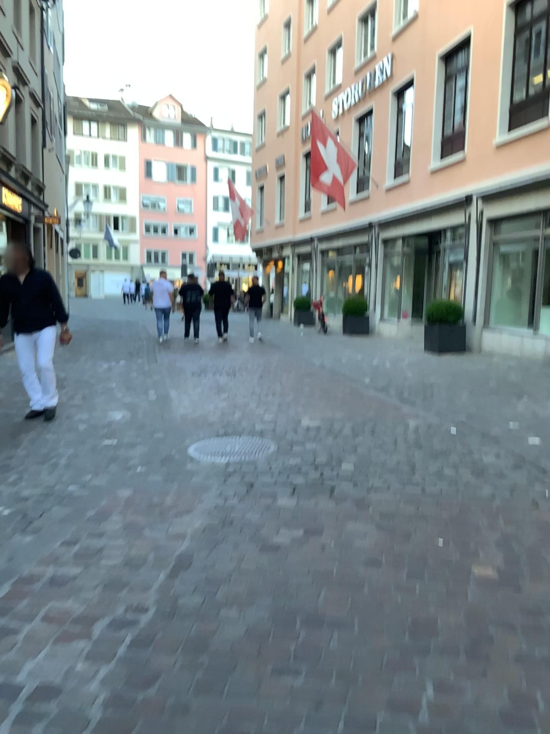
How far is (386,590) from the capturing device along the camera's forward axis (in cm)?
257

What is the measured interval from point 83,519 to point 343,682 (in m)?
1.90

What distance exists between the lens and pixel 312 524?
10.8 feet

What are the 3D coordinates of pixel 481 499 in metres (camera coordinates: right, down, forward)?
(1.30, 0.88, 3.84)

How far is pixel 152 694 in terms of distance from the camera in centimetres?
188

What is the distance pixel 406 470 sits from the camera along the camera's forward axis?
445cm

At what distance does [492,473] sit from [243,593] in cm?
255

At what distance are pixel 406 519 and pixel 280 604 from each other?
125 centimetres

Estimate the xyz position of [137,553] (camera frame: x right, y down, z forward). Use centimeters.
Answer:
(-65, 92, 291)

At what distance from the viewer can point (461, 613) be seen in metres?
2.40

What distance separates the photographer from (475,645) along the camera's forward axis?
7.18ft

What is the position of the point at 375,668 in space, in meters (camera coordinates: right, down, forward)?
(0.34, 1.03, 2.03)

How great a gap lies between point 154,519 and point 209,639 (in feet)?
4.14

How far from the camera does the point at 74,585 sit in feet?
8.48

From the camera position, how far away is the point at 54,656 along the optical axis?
2.06 meters

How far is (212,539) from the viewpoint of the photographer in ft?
10.1
